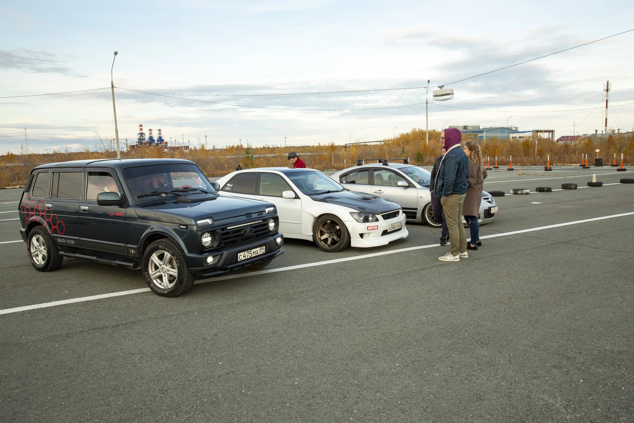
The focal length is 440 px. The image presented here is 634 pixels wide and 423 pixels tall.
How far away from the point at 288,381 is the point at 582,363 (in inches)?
92.9

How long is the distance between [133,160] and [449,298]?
187 inches

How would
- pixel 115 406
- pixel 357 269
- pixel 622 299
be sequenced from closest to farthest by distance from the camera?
pixel 115 406, pixel 622 299, pixel 357 269

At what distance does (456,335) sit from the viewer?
4176mm

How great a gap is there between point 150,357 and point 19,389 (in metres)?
0.95

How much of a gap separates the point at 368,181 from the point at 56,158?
132ft

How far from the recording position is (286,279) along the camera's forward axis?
623 cm

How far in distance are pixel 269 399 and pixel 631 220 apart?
34.6ft

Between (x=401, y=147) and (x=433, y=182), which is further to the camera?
(x=401, y=147)

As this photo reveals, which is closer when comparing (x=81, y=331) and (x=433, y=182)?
(x=81, y=331)

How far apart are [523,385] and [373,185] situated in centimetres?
764

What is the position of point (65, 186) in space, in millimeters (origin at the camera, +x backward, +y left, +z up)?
(-6645, 3752, 374)

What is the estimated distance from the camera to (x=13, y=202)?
1941cm

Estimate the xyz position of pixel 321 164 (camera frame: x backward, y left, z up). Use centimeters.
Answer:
(-5006, -56, 527)

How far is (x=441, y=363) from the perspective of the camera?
362 centimetres

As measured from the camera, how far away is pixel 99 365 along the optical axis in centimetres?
375

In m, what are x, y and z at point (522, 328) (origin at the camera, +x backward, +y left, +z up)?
(-4.30, -1.99, -1.13)

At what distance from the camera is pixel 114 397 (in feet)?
10.6

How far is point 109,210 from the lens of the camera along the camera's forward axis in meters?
5.96

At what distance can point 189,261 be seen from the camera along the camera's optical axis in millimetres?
5262

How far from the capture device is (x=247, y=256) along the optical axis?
5699mm

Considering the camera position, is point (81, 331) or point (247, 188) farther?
point (247, 188)

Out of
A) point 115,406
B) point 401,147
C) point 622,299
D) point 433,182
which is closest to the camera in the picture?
point 115,406
